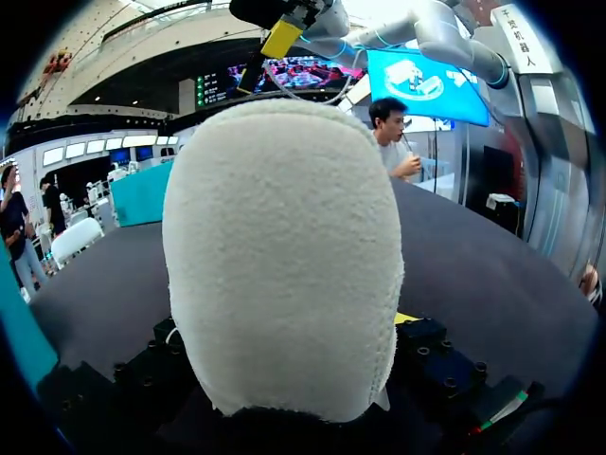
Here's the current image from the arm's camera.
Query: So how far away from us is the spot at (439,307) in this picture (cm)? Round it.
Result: 13 cm
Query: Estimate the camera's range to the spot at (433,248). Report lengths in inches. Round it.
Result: 8 in
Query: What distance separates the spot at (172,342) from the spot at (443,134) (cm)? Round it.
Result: 342 cm
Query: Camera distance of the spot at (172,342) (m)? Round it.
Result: 0.06 m
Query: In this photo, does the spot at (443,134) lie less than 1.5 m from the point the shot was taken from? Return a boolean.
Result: False
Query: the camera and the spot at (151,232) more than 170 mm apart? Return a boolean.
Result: True
